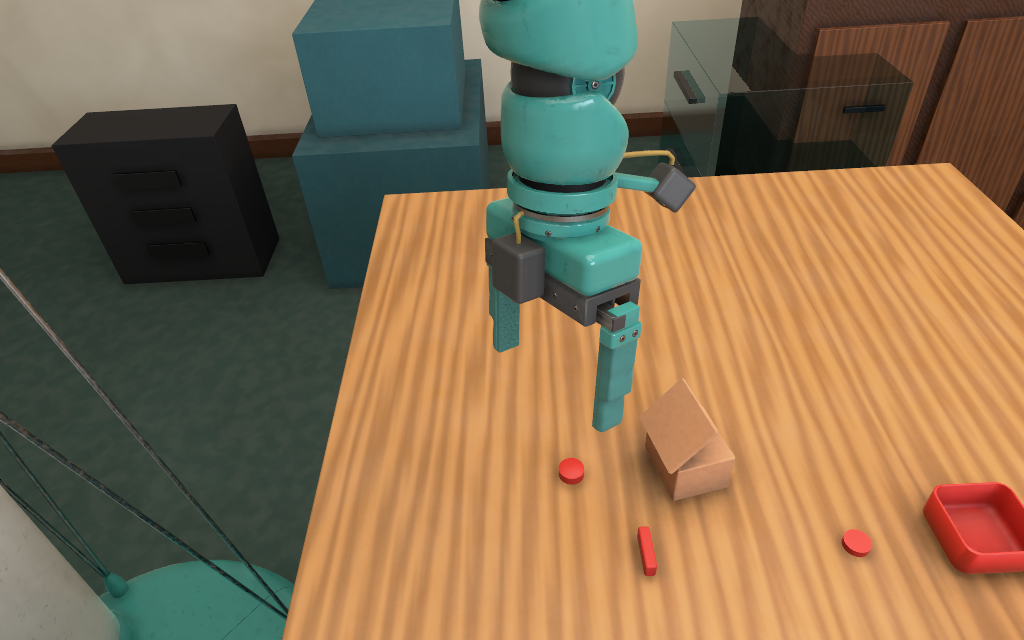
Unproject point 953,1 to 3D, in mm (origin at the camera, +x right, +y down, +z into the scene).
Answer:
(1010, -729, 1561)

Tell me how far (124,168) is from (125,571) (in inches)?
43.94

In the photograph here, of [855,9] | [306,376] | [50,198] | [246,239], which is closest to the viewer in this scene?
[855,9]

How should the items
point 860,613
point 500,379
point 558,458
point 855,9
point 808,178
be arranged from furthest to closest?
1. point 855,9
2. point 808,178
3. point 500,379
4. point 558,458
5. point 860,613

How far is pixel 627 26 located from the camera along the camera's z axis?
0.363m

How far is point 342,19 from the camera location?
1783 millimetres

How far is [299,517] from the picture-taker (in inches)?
58.36

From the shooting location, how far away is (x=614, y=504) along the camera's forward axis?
22.06 inches

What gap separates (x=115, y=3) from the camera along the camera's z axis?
246.8 cm

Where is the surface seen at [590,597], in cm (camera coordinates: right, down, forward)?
(5.8, 20.4, 50.1)

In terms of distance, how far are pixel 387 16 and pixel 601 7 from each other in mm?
1616

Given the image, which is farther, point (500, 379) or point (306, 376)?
point (306, 376)

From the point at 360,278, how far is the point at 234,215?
410 millimetres

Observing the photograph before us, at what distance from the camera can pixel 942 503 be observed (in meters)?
0.538

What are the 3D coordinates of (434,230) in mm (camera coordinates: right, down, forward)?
(-101, -117, 891)

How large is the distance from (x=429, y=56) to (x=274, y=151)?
1292 mm

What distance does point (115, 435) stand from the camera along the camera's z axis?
169.0cm

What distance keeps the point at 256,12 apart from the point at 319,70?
3.193 ft

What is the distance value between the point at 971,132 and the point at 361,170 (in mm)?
1590

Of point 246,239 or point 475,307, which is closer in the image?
point 475,307

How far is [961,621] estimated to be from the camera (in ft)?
1.556

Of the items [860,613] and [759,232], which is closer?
[860,613]

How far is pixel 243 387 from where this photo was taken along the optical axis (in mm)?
1797
